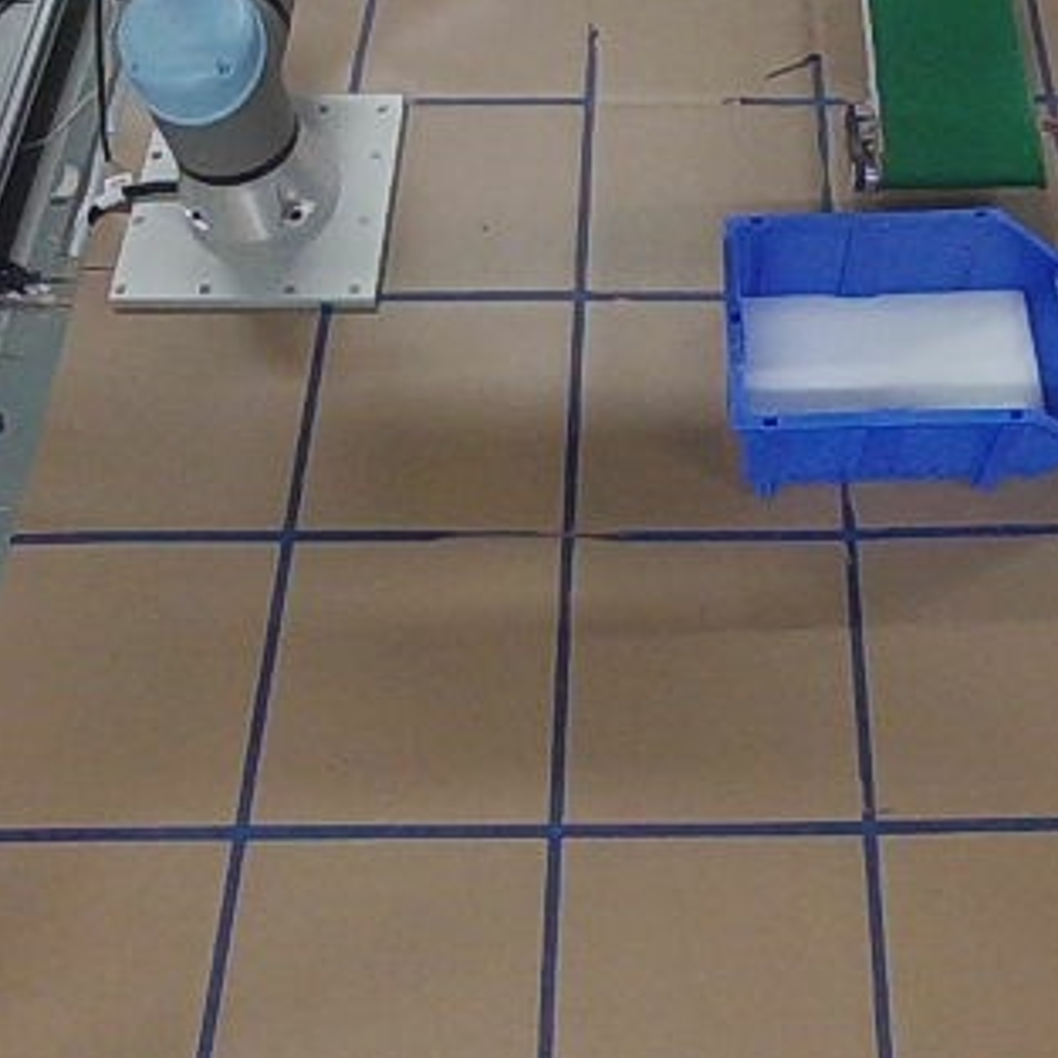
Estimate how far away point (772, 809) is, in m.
0.953
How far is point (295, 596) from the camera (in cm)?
103.9
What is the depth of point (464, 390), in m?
1.135
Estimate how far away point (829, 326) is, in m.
1.110
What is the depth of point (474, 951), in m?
0.906
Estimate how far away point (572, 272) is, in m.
1.194
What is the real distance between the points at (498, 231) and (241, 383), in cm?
27.8
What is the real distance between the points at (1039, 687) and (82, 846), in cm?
74.7
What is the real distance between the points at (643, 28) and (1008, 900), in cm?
91.6
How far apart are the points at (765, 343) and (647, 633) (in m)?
0.278
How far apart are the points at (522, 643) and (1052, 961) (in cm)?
46.2
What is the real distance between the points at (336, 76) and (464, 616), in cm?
61.4
